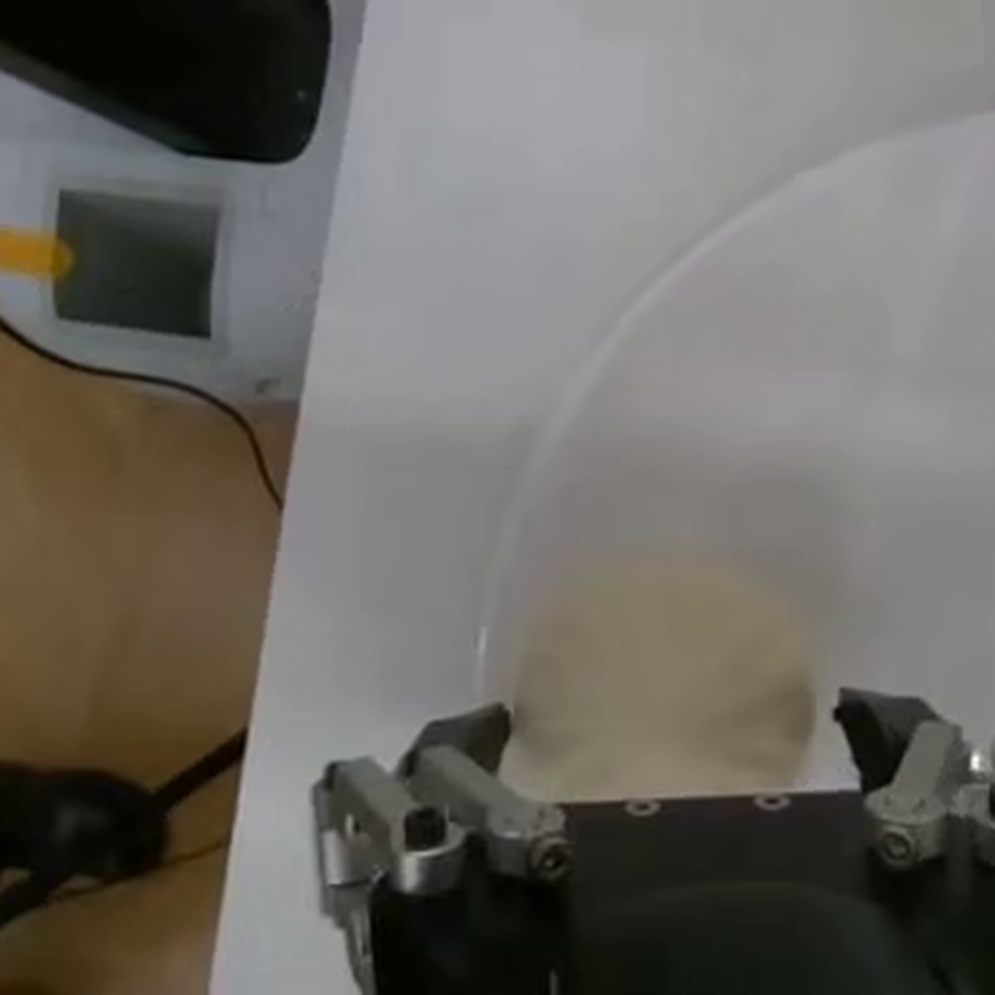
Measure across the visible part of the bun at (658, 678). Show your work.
True span ≈ 8.2 cm
Edges: (517, 678), (812, 678)
Span in the image = 812 - 517 = 295 px
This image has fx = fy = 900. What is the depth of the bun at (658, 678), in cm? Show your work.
Depth = focal length × true span / span in the image = 900 × 8.2 / 295 = 25.0 cm
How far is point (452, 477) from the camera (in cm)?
27.2
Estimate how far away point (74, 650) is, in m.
1.077
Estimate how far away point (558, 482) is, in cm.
24.5
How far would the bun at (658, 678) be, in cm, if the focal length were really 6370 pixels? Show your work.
Depth = focal length × true span / span in the image = 6370 × 8.2 / 295 = 177.1 cm
